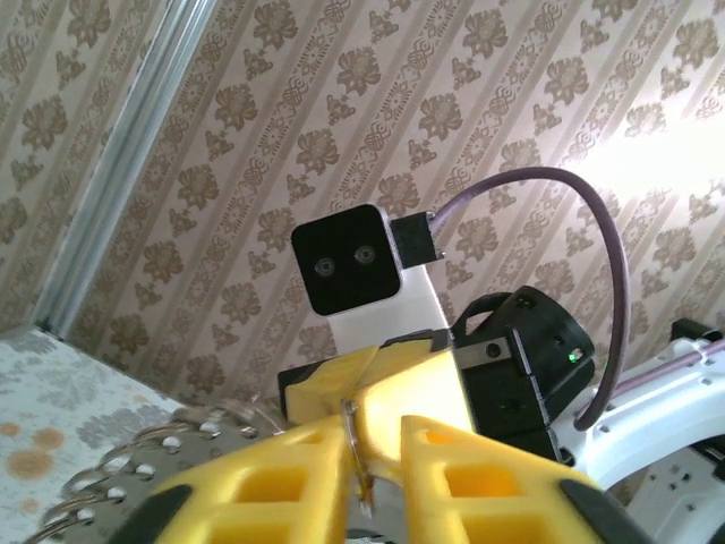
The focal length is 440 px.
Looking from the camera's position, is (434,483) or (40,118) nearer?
(434,483)

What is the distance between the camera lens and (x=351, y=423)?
9.5cm

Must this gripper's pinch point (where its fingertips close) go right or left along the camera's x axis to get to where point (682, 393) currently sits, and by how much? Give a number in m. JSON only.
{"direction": "right", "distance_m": 0.224}

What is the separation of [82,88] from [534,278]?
684 mm

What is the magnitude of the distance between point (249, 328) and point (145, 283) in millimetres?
183

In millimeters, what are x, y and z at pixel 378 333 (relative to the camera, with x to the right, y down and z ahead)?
(5, 27, 194)

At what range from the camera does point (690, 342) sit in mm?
353

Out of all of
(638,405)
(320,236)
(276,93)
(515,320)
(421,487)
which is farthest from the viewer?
(276,93)

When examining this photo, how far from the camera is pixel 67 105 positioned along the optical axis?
54.1 centimetres

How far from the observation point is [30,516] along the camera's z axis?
39.6 cm

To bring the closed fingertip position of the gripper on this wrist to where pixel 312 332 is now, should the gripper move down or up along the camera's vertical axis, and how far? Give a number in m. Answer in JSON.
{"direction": "down", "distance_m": 0.063}

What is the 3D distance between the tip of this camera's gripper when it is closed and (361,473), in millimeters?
10

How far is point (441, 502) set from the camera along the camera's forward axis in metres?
0.059

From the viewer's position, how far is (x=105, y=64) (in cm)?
56.4

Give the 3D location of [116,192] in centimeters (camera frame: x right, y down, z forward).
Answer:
(-38.6, -12.4, 67.6)

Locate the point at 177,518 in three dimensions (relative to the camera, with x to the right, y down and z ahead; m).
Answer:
(-0.025, 0.032, 0.057)

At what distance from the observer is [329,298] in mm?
189

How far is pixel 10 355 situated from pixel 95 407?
0.132m

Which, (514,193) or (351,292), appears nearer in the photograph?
(351,292)

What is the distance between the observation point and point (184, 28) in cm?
63.5

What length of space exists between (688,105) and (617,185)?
5.99 inches

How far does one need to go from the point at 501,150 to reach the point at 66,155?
613 mm

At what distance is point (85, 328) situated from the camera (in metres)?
0.725

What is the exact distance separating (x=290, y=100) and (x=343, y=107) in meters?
0.082

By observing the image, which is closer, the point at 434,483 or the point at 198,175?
the point at 434,483

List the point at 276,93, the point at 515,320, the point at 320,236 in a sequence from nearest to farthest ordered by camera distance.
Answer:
the point at 320,236 → the point at 515,320 → the point at 276,93

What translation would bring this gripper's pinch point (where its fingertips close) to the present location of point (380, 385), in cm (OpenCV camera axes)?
(0.1, -0.8, 0.9)
